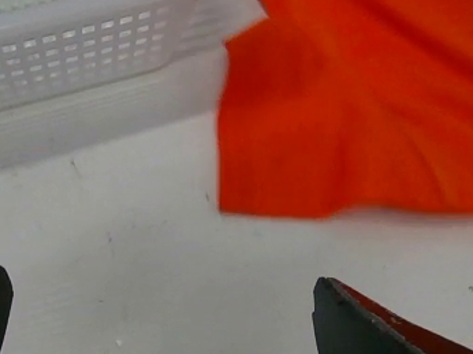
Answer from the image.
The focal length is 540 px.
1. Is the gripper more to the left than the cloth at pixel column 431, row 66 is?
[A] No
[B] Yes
B
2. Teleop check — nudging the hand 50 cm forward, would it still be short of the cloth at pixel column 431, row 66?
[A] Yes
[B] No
B
